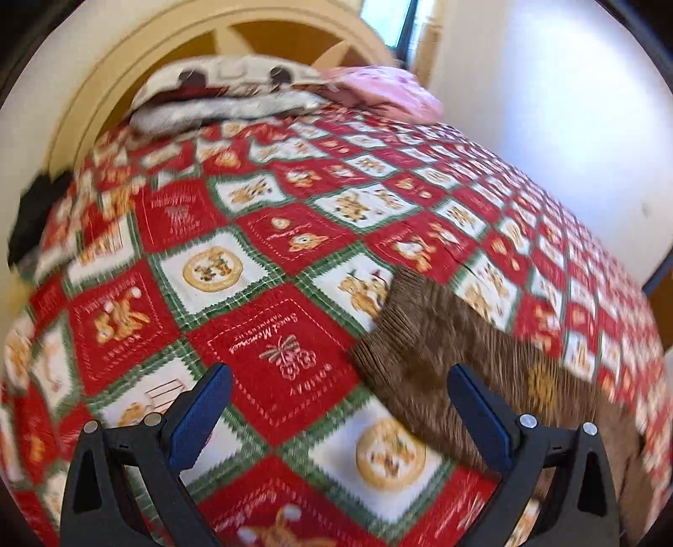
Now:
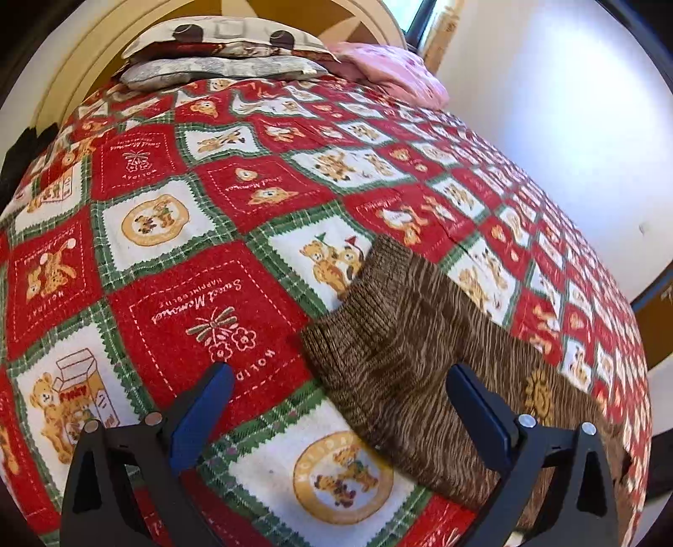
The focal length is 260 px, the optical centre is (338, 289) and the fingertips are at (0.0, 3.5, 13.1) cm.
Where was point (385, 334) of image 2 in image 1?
[412, 345]
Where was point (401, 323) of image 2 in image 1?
[422, 335]
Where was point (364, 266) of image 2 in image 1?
[389, 293]
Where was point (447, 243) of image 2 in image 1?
[453, 265]
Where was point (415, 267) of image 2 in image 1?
[429, 290]
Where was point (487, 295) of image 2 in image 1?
[490, 305]
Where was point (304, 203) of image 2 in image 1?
[334, 246]
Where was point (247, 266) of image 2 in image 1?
[299, 302]
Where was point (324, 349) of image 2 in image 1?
[370, 360]
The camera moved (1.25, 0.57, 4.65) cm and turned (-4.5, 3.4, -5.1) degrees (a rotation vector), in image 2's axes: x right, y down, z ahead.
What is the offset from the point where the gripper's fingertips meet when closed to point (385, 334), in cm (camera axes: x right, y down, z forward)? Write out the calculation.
In image 1: (412, 345)
Lens distortion: small
Corrected for the turn = (412, 345) rotated by (4.5, -3.4, 5.1) degrees = (390, 329)
Shift in x = 390 - 385 = 5 px, too small to triangulate
Depth: about 13.8 cm
Right of the camera = (x - centre x) * depth / focal length = (385 - 338) * 13.8 / 260 = 2.5 cm
Down from the camera = (y - centre y) * depth / focal length = (334 - 289) * 13.8 / 260 = 2.4 cm
From the fingertips = (right, down, depth) - fingertips = (2.5, 2.4, 13.8) - (0.0, 3.5, 13.1) = (2.5, -1.1, 0.7) cm
Between the fingers? maybe
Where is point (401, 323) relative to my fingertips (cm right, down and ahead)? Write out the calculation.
In image 1: (422, 335)
Lens distortion: small
Corrected for the turn = (422, 335) rotated by (4.5, -3.4, 5.1) degrees = (401, 320)
Shift in y = 320 - 323 = -3 px, too small to triangulate
Depth: about 15.0 cm
Right of the camera = (x - centre x) * depth / focal length = (401 - 338) * 15.0 / 260 = 3.6 cm
Down from the camera = (y - centre y) * depth / focal length = (323 - 289) * 15.0 / 260 = 2.0 cm
From the fingertips = (right, down, depth) - fingertips = (3.6, 2.0, 15.0) - (0.0, 3.5, 13.1) = (3.6, -1.5, 1.9) cm
Between the fingers? no
